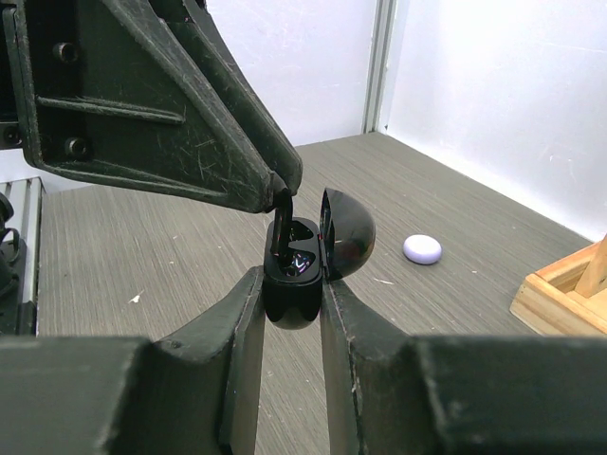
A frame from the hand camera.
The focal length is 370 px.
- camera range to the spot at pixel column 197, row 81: 4.4 inches
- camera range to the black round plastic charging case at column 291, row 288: 4.7 inches
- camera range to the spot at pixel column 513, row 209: 23.8 inches
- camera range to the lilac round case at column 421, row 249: 18.9 inches
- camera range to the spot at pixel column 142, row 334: 15.0 inches
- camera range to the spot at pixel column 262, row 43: 28.2 inches
